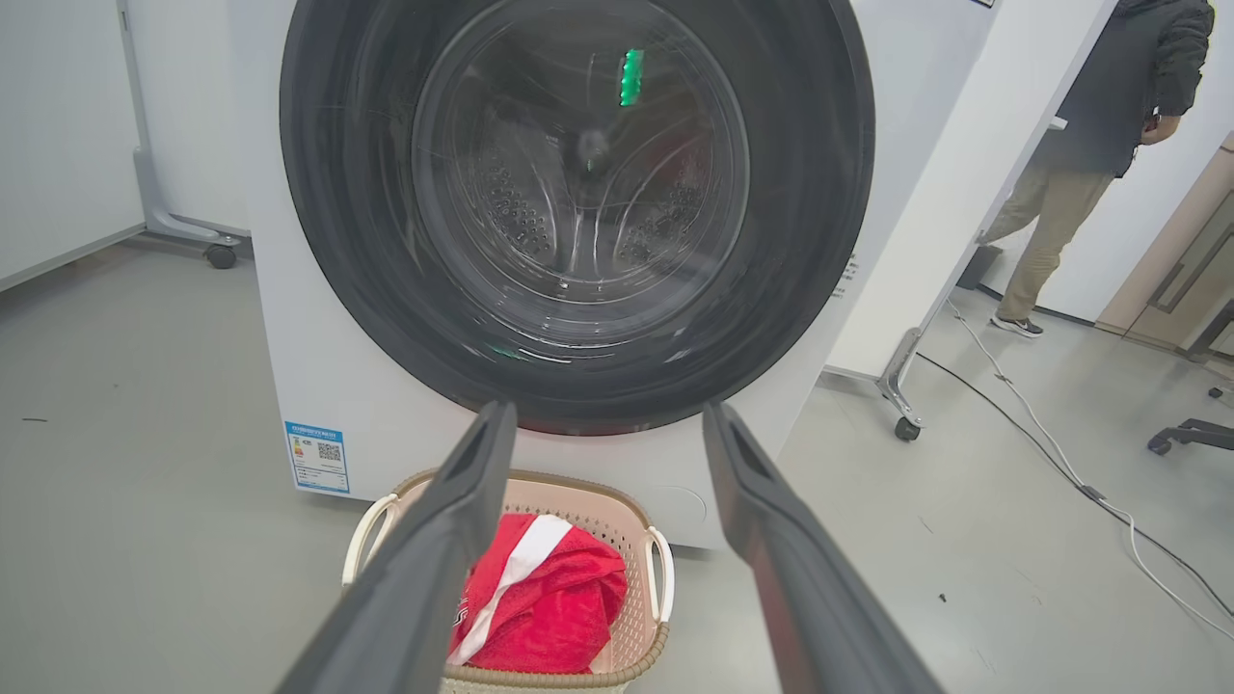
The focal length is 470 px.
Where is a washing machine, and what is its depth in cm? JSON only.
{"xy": [559, 176], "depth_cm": 44.6}
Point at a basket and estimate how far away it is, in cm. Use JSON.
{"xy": [584, 502], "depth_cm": 54.4}
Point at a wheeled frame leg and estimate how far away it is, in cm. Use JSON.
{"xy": [910, 425], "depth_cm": 106.8}
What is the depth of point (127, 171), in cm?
88.6
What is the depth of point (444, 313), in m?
0.45
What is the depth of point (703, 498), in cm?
61.0
